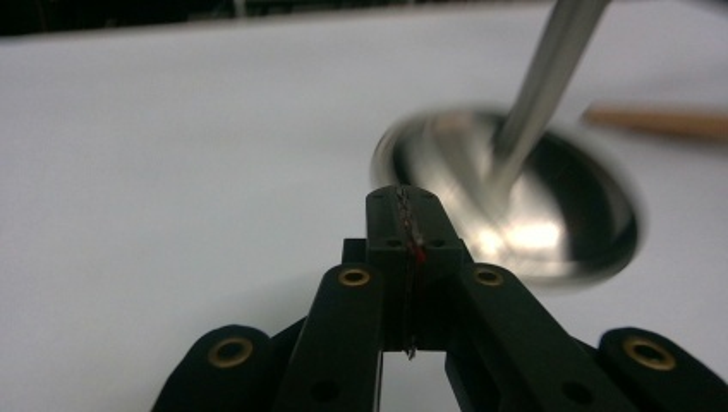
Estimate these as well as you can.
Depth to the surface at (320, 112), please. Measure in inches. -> 9.6 inches
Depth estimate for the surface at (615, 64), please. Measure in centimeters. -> 33.4 centimeters
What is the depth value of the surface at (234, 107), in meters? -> 0.242 meters
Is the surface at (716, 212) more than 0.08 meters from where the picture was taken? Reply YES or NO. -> YES
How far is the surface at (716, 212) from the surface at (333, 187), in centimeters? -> 20.9 centimeters
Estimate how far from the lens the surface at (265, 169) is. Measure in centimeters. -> 20.2 centimeters
